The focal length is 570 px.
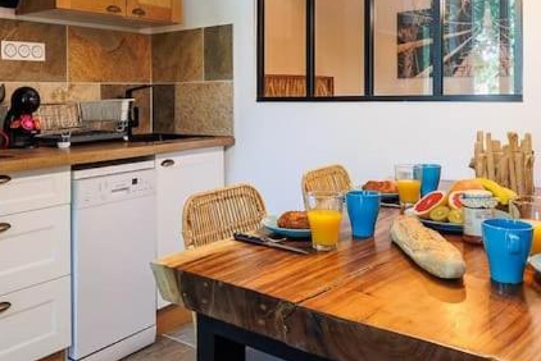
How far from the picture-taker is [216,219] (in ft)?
5.72

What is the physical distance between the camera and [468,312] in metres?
1.02

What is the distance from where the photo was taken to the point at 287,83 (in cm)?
326

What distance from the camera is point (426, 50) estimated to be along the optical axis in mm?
2705

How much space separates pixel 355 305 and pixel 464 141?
5.55 feet

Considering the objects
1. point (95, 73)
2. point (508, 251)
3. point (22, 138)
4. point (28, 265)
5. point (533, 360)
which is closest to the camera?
point (533, 360)

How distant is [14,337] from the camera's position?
7.45 ft

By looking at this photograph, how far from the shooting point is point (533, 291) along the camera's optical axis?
1138mm

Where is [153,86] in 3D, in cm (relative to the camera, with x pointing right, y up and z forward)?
(-77, 62, 357)

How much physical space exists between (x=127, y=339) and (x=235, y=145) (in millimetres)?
1182

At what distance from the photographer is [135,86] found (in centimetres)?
347

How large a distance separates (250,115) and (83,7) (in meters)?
1.08

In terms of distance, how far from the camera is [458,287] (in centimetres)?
115

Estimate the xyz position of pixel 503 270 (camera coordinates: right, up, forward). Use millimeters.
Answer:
(425, -157, 1156)

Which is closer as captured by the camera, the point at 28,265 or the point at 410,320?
the point at 410,320

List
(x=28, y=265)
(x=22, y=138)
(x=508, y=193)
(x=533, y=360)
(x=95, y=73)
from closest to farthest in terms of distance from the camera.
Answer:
(x=533, y=360)
(x=508, y=193)
(x=28, y=265)
(x=22, y=138)
(x=95, y=73)

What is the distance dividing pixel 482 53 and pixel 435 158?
1.62 feet

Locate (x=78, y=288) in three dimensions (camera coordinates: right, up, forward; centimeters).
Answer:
(-83, -45, 248)

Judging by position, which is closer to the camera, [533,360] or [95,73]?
[533,360]

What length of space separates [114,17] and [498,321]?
2.52 m

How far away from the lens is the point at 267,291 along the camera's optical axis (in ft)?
3.49

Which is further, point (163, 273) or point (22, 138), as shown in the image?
point (22, 138)

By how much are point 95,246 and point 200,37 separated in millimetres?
1441
